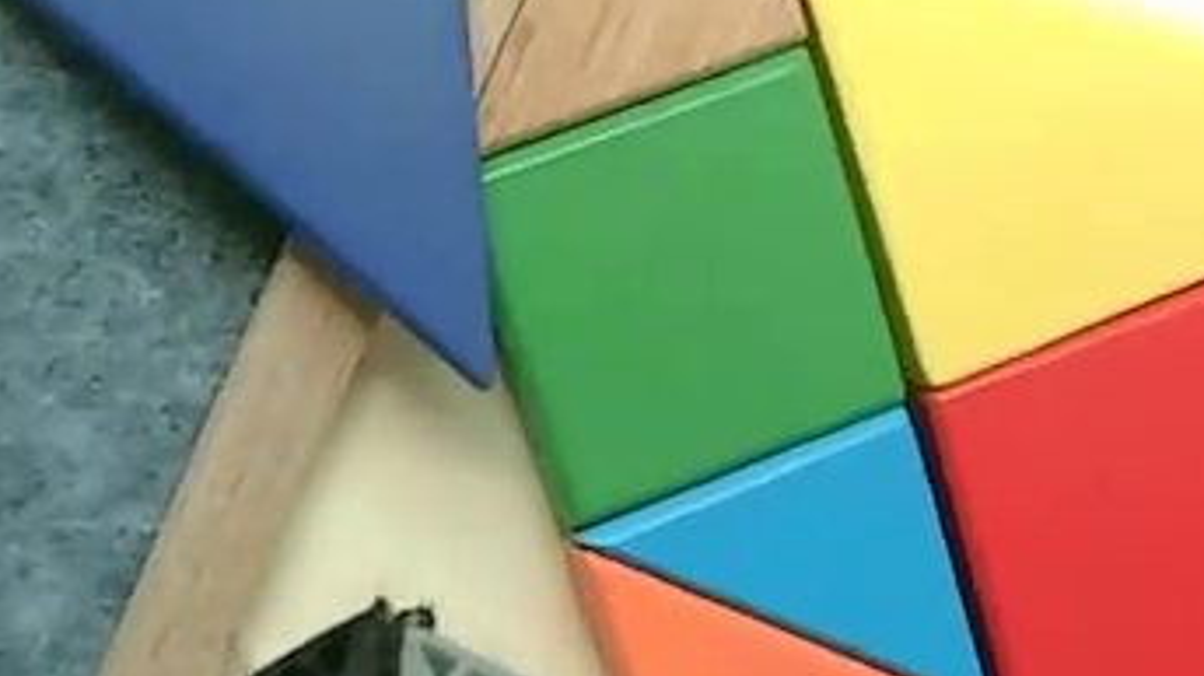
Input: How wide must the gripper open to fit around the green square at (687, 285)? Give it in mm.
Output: roughly 35 millimetres
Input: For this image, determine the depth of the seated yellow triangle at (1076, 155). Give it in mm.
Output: roughly 150 millimetres
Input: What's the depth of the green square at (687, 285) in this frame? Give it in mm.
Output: roughly 146 millimetres
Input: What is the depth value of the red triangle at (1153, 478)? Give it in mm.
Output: roughly 157 millimetres
